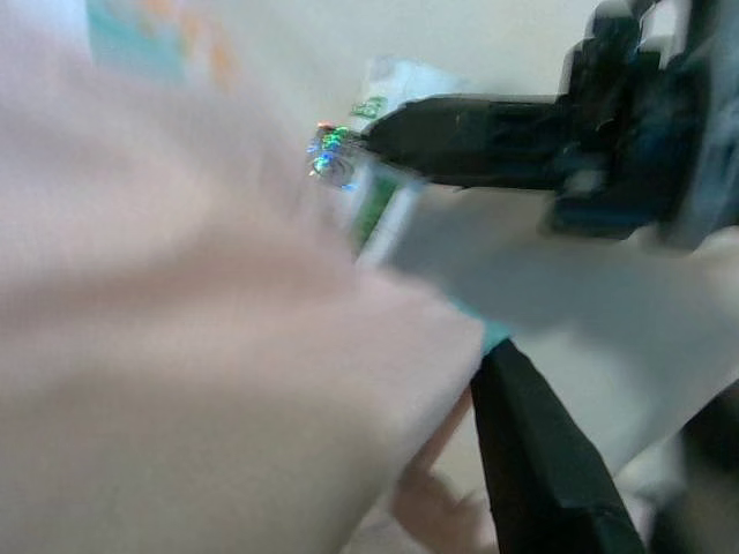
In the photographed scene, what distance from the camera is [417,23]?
234mm

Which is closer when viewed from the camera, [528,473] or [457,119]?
[528,473]

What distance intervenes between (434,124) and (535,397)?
0.117m

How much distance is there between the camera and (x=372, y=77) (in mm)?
217

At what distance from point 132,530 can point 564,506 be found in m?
0.061

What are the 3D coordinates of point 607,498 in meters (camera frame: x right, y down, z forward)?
(0.031, 0.030, 0.063)

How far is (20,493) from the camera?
0.292ft

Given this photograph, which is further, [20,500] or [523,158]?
[523,158]

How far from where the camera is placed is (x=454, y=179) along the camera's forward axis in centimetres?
17.6

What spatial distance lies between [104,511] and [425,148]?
5.40 inches

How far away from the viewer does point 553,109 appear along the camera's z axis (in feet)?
0.514

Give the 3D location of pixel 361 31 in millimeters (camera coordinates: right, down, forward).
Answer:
(-5, -121, 234)

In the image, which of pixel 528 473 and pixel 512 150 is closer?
pixel 528 473

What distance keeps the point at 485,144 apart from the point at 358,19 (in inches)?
4.70

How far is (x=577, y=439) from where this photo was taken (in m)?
0.070

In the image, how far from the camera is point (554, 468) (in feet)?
0.214

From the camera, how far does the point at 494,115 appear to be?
0.540 feet

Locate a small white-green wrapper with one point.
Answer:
(381, 191)
